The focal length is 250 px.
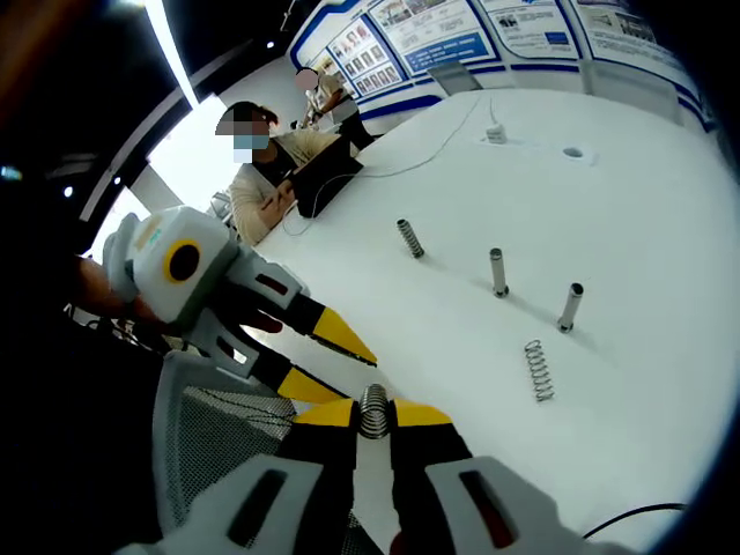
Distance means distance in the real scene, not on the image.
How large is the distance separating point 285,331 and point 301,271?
0.434 ft

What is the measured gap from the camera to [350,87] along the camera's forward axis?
8.900ft

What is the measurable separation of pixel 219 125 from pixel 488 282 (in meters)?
0.925

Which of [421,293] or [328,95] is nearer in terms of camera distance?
[421,293]

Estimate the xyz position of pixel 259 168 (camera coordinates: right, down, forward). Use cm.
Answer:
(-43.2, -44.3, 76.4)

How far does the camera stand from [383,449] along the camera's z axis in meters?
0.186

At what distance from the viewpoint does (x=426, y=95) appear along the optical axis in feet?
6.861

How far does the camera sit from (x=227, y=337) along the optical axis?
0.459 feet

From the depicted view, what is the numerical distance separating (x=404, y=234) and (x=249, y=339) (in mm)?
211

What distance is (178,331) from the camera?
128 mm

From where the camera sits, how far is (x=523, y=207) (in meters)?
0.273

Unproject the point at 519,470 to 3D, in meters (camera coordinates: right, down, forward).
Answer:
(0.111, 0.141, 0.120)

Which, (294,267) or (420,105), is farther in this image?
(420,105)

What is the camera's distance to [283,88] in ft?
9.776

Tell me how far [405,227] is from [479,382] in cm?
18.8

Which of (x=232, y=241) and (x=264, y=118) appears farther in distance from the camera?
(x=264, y=118)

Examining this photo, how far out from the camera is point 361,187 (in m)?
0.554
